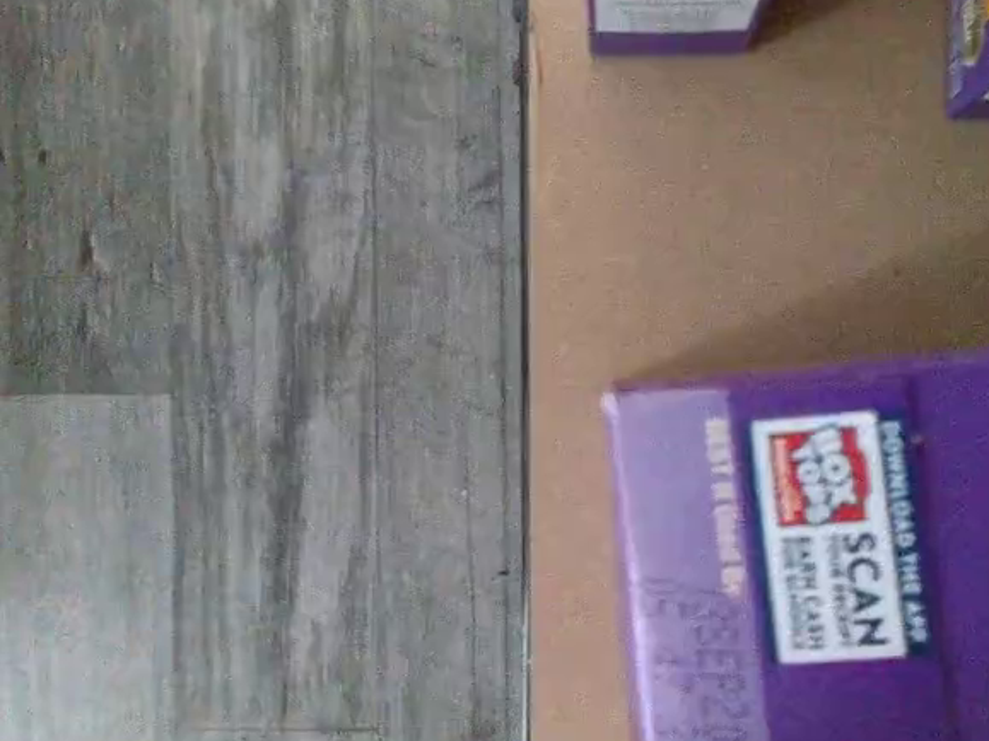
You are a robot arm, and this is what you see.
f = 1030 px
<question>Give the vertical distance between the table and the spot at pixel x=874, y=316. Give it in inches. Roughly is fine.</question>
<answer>Its height is 0 in.</answer>
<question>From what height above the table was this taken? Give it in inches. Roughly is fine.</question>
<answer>The camera is at 12 in.</answer>
